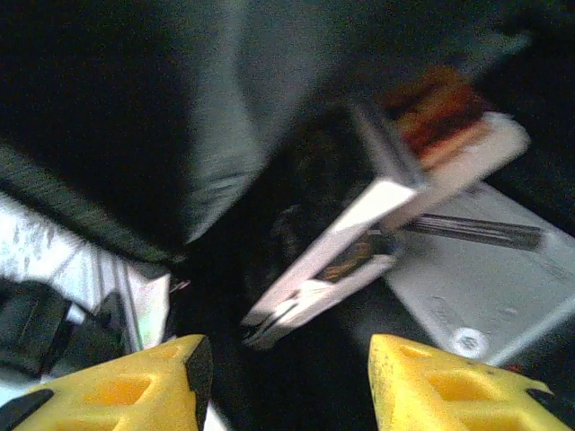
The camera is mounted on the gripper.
Question: For this photo, is the point at 264,264 or the point at 523,414 closer to the camera?
Answer: The point at 523,414

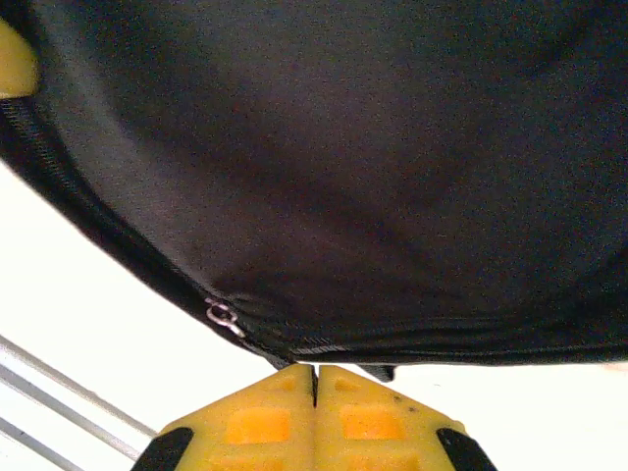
Question: For this photo, is the point at 98,322 or the point at 459,183 closer to the camera?
Answer: The point at 459,183

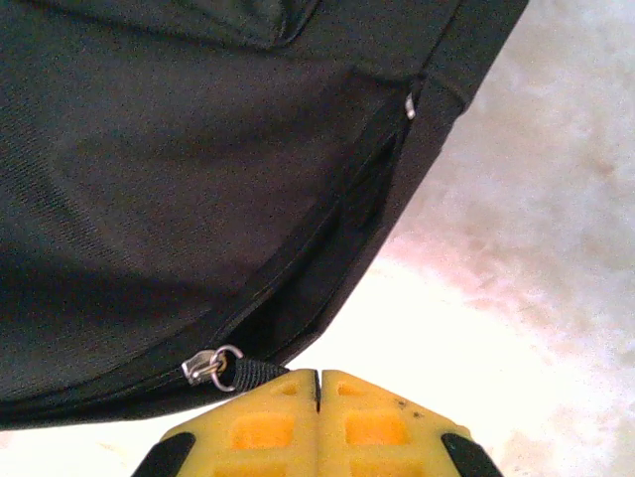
Question: For this photo, is the point at 382,412 or the point at 321,136 closer to the camera?
Answer: The point at 382,412

